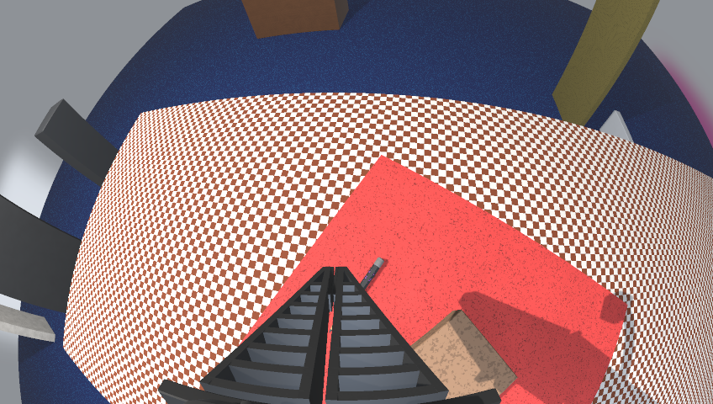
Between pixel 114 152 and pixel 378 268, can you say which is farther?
pixel 114 152

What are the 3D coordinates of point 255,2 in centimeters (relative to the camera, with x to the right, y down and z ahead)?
(-86.1, -169.0, 165.4)

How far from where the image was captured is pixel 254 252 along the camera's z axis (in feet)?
0.95

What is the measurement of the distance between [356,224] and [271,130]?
0.652ft

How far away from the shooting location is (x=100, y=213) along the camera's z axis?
353 mm

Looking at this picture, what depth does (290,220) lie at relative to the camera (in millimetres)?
301

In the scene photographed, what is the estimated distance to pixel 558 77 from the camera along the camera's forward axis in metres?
1.46

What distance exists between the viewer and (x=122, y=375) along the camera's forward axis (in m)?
0.22

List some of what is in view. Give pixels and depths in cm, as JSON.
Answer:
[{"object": "box", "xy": [462, 357], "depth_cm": 18.7}]

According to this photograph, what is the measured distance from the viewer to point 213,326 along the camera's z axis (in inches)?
9.98

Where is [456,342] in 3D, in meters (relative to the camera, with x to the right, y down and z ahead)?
(0.087, 0.123, 0.194)

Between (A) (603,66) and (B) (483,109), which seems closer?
(B) (483,109)

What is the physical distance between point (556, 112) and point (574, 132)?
1474 mm

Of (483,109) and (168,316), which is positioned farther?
(483,109)

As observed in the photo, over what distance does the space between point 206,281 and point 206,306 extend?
0.03m

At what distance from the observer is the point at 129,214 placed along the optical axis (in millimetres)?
339

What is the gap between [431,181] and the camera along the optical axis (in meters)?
0.30

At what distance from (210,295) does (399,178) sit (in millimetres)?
272
